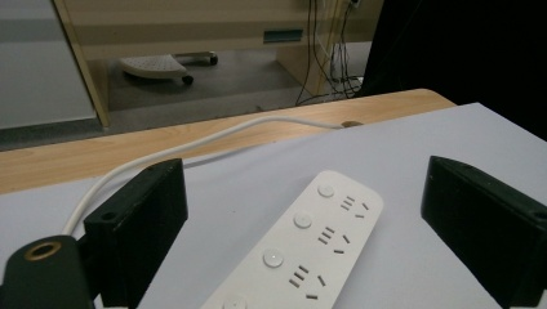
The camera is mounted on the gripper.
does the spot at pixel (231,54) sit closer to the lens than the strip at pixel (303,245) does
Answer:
no
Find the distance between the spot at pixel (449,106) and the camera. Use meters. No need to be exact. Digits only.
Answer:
0.51
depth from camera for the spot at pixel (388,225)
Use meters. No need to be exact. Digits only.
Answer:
0.27
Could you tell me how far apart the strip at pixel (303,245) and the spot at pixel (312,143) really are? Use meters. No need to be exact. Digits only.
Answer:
0.17
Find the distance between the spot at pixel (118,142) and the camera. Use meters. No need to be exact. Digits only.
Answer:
0.36
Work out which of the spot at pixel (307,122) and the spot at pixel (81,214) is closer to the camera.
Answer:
spot at pixel (81,214)
